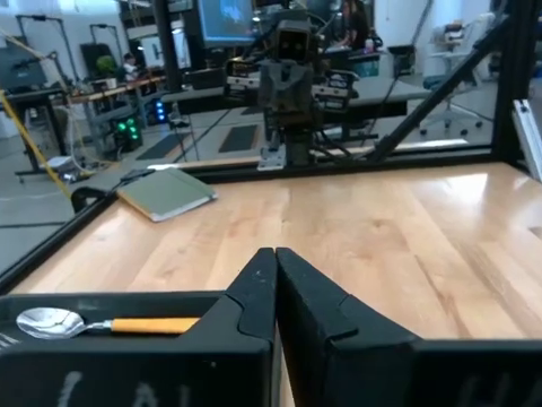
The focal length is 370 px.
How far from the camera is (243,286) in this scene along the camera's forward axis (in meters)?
0.080

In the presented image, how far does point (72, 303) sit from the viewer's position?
1.214 feet

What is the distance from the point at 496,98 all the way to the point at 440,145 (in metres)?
0.138

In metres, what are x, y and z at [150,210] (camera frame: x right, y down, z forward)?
(-0.207, 0.013, 0.613)

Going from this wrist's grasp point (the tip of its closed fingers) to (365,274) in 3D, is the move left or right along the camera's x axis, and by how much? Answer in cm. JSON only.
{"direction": "right", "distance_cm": 10.1}

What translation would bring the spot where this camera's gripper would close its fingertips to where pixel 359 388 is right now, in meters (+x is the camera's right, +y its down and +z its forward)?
(0.011, 0.005, -0.060)

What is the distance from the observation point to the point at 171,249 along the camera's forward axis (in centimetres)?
50.3

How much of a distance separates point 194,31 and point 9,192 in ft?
12.789

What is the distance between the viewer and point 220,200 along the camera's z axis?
0.655 meters

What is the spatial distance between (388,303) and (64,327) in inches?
12.48

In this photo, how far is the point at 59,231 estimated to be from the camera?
55.9 centimetres

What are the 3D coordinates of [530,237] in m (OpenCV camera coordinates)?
(0.297, 0.040, 0.441)

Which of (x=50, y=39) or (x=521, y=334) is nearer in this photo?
(x=521, y=334)

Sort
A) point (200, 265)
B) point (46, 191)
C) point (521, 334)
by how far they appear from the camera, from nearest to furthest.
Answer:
point (521, 334), point (200, 265), point (46, 191)

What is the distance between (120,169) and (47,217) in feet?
3.961

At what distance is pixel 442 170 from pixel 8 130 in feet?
21.915

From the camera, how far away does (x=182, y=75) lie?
1.159 meters

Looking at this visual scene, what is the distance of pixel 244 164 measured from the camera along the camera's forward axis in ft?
2.551

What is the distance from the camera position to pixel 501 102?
2.152 feet

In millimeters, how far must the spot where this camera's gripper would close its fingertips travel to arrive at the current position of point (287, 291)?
24

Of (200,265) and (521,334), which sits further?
(200,265)

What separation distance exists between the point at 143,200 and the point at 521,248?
559 mm

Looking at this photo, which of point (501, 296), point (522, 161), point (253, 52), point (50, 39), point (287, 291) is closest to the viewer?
point (287, 291)

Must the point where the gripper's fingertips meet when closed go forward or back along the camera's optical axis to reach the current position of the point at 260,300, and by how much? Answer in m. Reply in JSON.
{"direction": "back", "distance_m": 0.037}

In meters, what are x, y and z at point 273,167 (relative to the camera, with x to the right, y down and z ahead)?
(0.004, -0.070, 0.727)

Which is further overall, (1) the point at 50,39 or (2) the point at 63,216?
(1) the point at 50,39

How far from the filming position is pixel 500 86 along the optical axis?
65.1 centimetres
